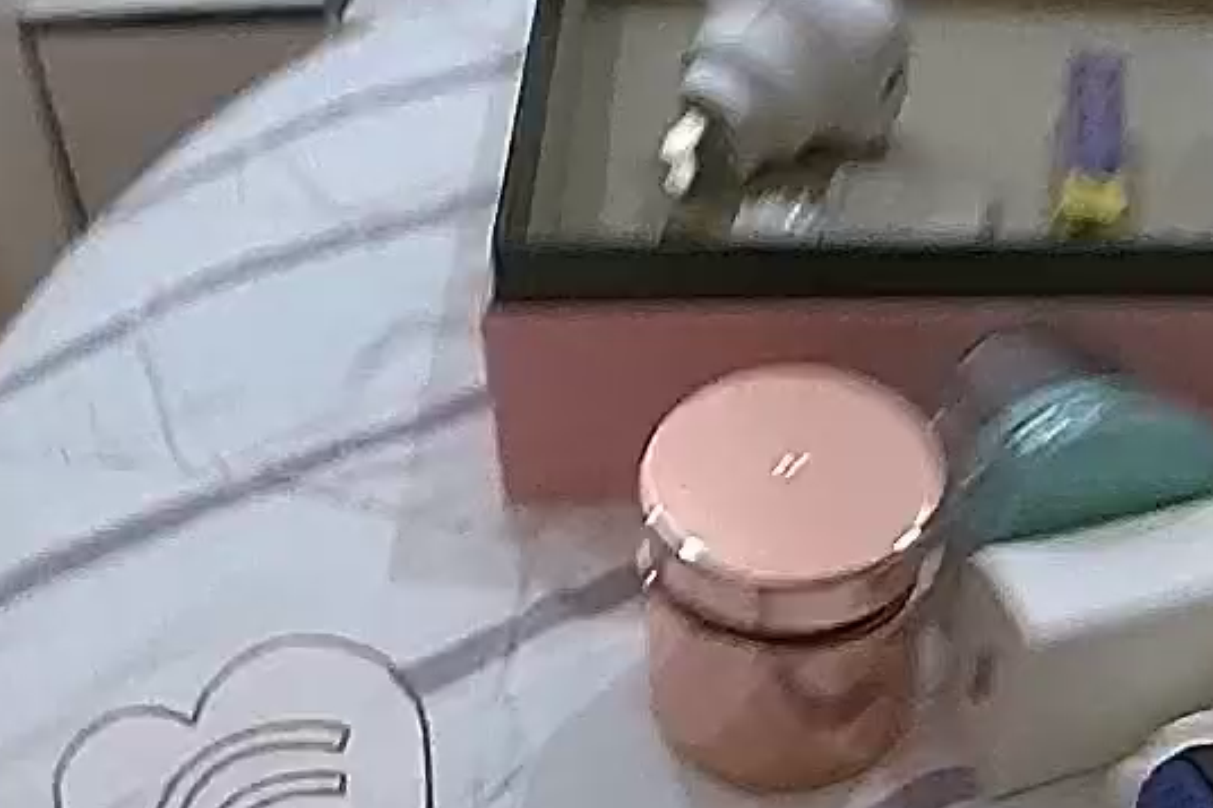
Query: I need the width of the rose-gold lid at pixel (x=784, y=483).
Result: 44 millimeters.
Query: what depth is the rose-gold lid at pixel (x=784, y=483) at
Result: 200 millimeters.
